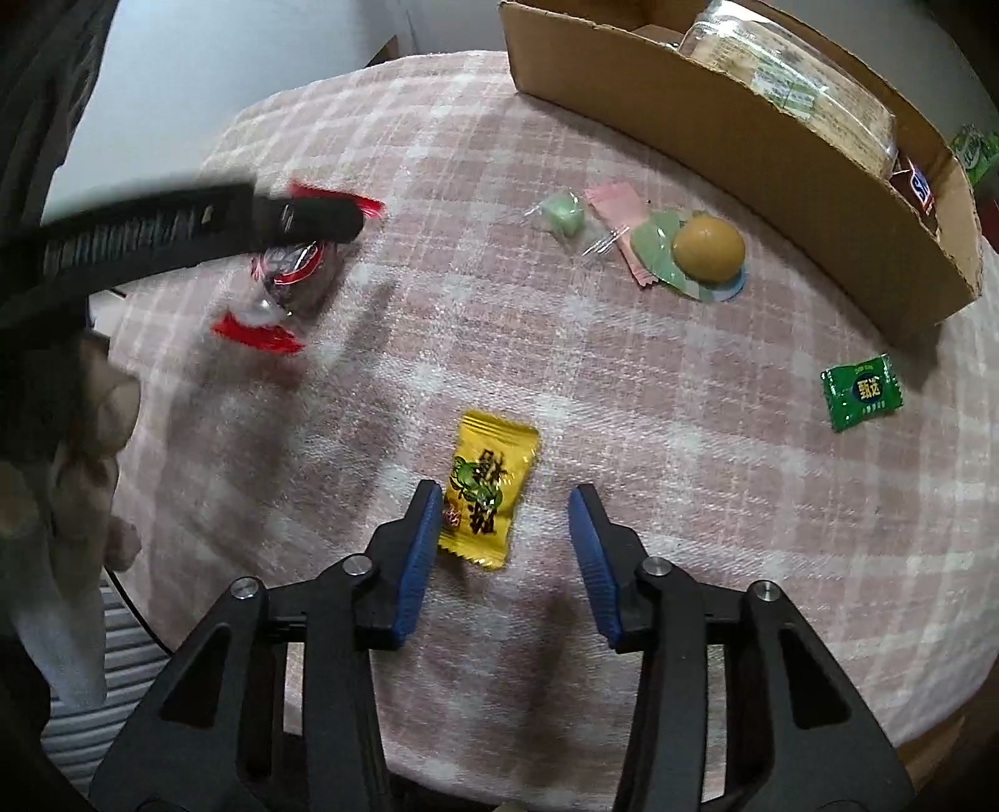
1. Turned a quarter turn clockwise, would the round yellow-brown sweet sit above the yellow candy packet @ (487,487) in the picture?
No
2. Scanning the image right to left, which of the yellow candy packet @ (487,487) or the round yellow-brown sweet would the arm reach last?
The yellow candy packet
